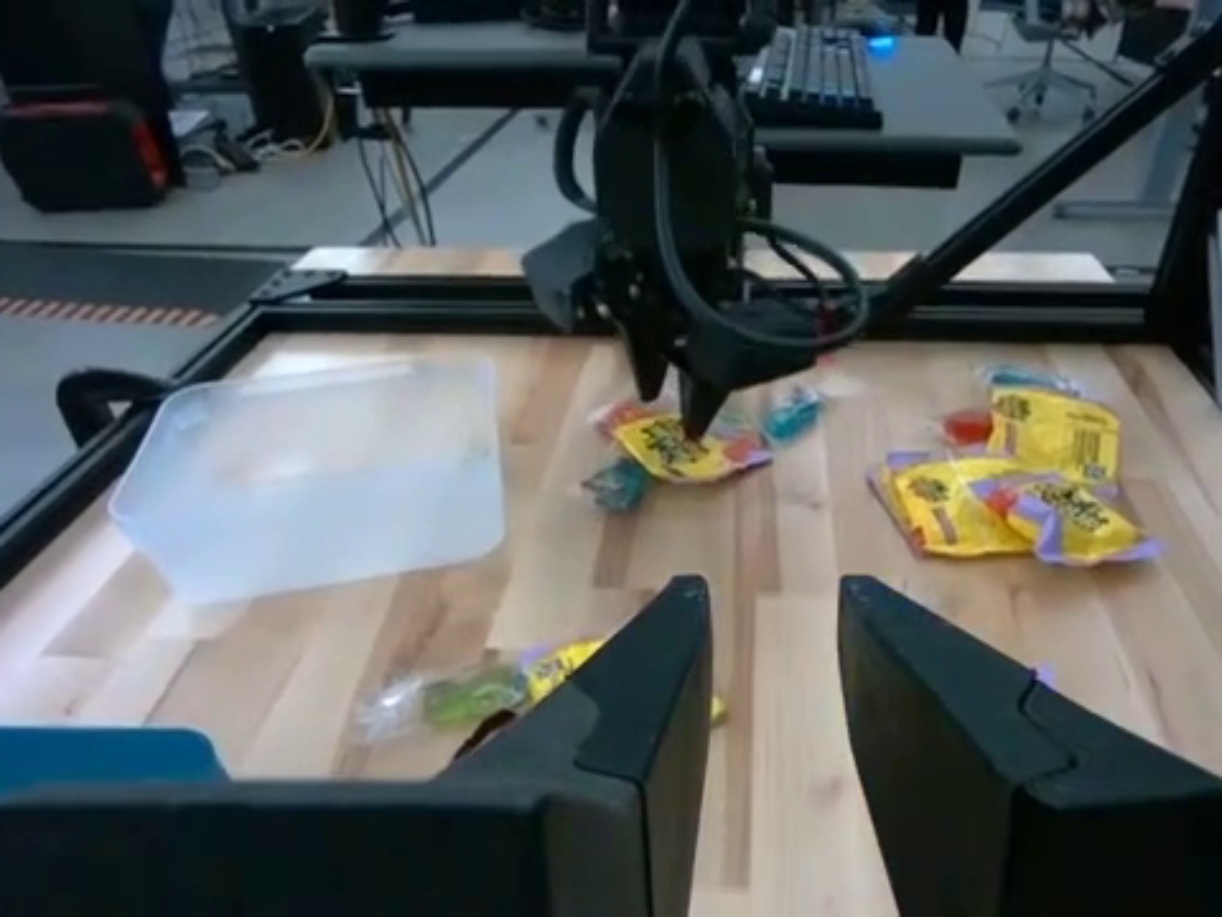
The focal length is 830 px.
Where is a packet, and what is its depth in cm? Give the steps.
Position in the image: (1055, 429)
Endpoints: (995, 419), (1118, 449)
Span in the image = sqrt((1118 - 995)^2 + (449 - 419)^2) = 127 px
Real span: about 7.5 cm
Distance from the camera = focal length * real span / span in the image = 830 * 7.5 / 127 = 49.0 cm
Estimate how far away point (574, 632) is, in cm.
40.8
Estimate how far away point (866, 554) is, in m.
0.452
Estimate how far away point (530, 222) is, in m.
3.122
